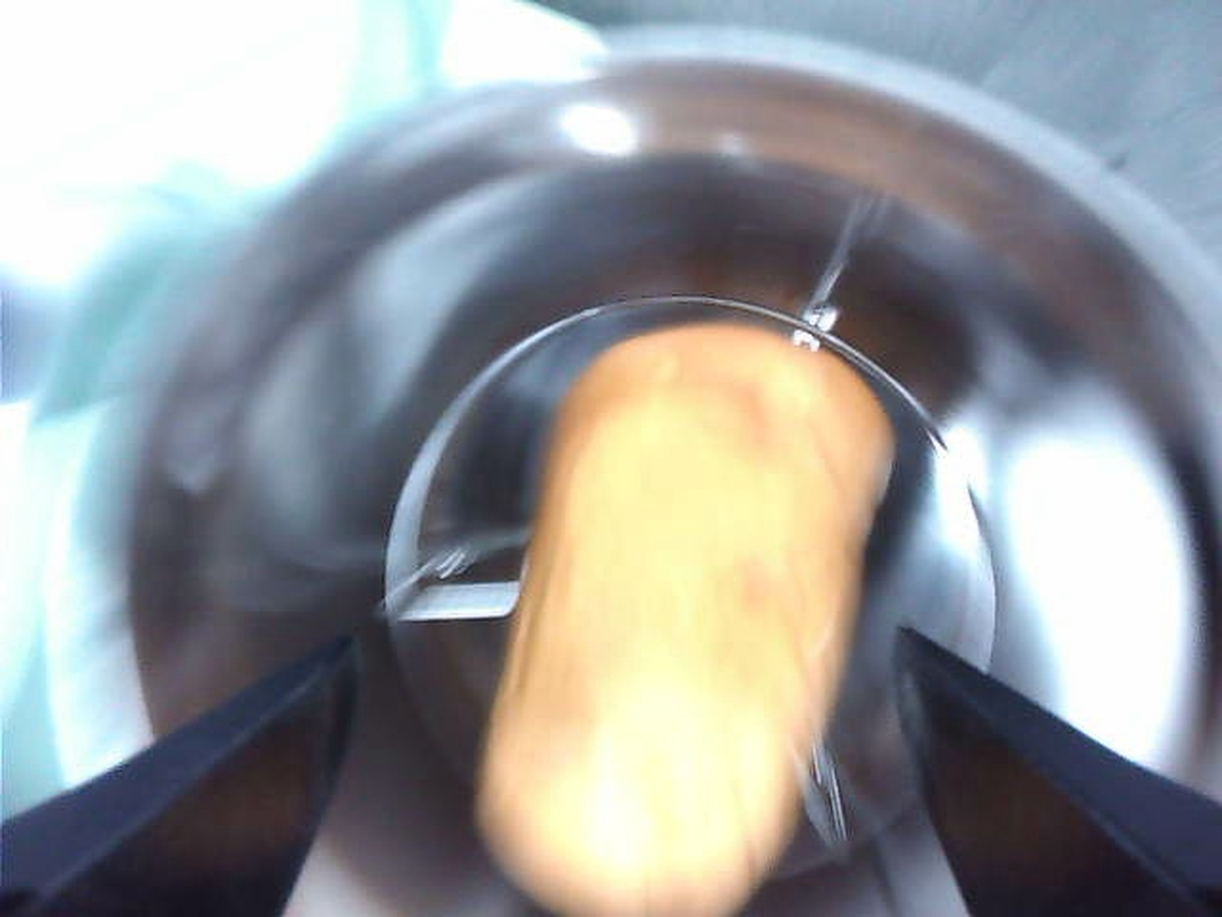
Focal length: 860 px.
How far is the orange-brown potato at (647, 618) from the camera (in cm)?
11.7
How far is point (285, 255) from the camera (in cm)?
11.7
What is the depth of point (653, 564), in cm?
11.3
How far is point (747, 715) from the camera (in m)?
0.11
